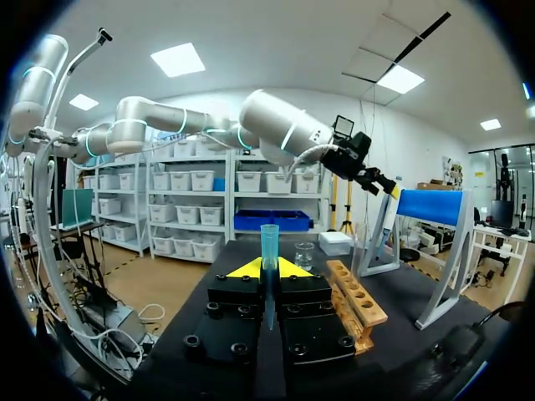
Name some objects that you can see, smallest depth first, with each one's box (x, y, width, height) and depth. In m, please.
- white plastic box: [318, 231, 35, 25], 0.635 m
- white storage bin: [265, 172, 28, 22], 1.901 m
- blue plastic bin: [273, 211, 37, 20], 1.915 m
- white storage bin: [191, 170, 23, 21], 1.924 m
- white storage bin: [153, 234, 21, 21], 1.938 m
- white plastic box: [192, 235, 30, 27], 1.942 m
- white storage bin: [149, 204, 27, 19], 1.944 m
- white metal shelf: [149, 221, 76, 12], 1.961 m
- white storage bin: [294, 173, 25, 21], 1.964 m
- white storage bin: [169, 171, 22, 20], 1.967 m
- white storage bin: [174, 140, 22, 20], 1.983 m
- white storage bin: [236, 171, 26, 21], 1.990 m
- white storage bin: [152, 172, 18, 18], 2.002 m
- white storage bin: [176, 206, 23, 19], 2.004 m
- white storage bin: [114, 225, 22, 16], 2.011 m
- white storage bin: [198, 206, 25, 20], 2.035 m

